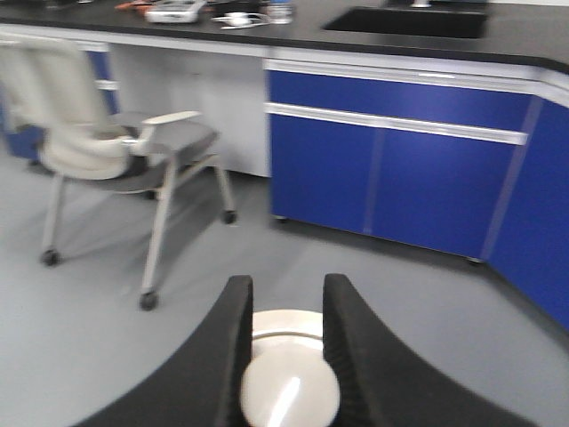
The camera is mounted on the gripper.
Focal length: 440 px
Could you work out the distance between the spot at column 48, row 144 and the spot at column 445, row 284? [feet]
Approx. 4.5 feet
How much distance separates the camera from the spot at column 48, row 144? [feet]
Approx. 4.5 feet
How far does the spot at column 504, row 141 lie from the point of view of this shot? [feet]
Approx. 4.0 feet
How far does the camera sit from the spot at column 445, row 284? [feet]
Approx. 4.9 feet
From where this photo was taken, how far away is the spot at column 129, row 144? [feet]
Approx. 3.9 feet
